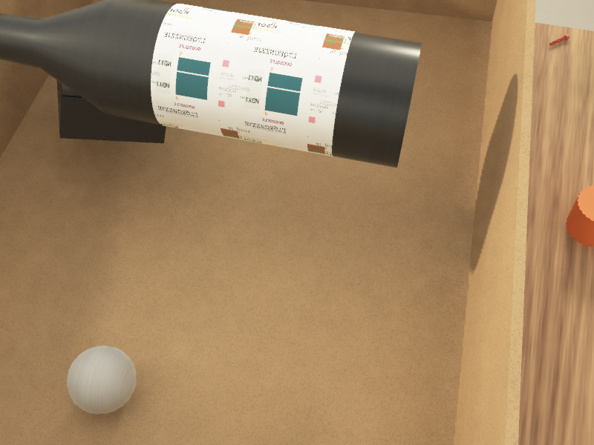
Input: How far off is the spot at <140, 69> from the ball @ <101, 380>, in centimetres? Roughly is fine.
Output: 19 centimetres.
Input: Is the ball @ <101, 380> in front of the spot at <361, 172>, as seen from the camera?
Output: Yep.
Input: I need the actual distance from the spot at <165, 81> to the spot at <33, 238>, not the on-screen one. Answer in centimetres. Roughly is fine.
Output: 20 centimetres.
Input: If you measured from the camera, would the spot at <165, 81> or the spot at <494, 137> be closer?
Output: The spot at <165, 81>.
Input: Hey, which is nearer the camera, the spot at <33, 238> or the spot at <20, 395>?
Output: The spot at <20, 395>.
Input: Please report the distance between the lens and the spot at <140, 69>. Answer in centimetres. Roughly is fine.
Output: 41 centimetres.
